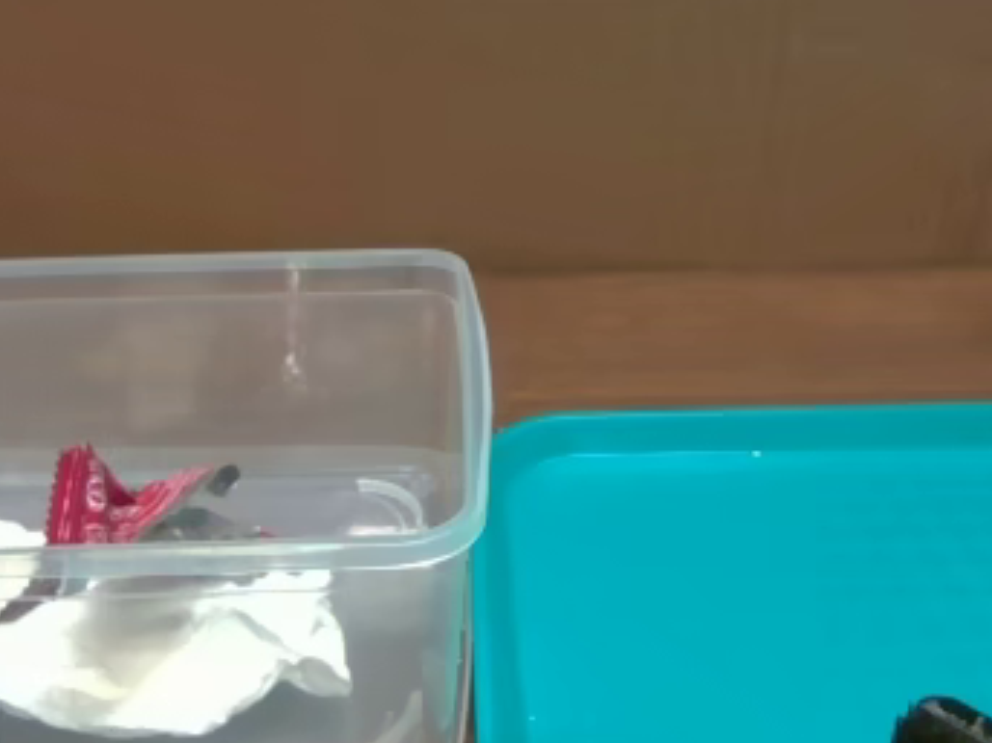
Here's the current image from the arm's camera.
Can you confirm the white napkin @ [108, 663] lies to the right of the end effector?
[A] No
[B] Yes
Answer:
A
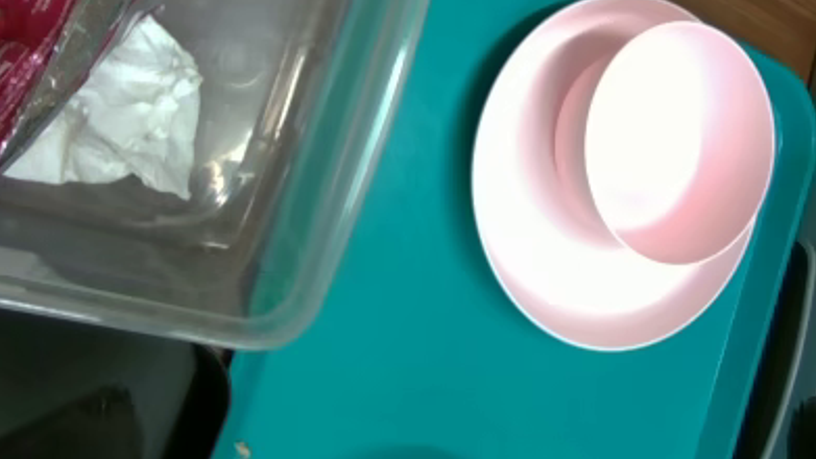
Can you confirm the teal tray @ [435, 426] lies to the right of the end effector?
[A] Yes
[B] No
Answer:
B
